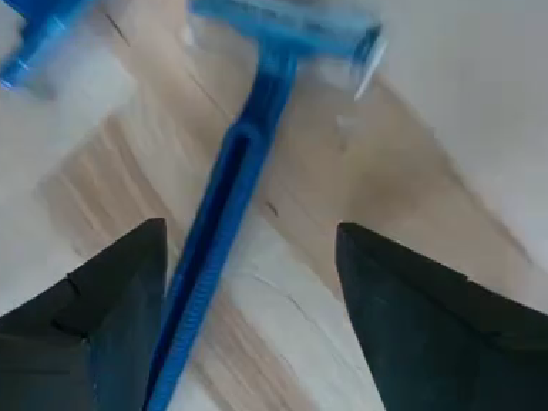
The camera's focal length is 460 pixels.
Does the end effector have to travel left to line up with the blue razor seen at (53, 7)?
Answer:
yes
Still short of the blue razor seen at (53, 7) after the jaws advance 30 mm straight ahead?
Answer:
no
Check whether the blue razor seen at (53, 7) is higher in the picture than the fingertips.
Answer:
yes
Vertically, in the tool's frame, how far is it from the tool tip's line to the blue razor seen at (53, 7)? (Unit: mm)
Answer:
52 mm up
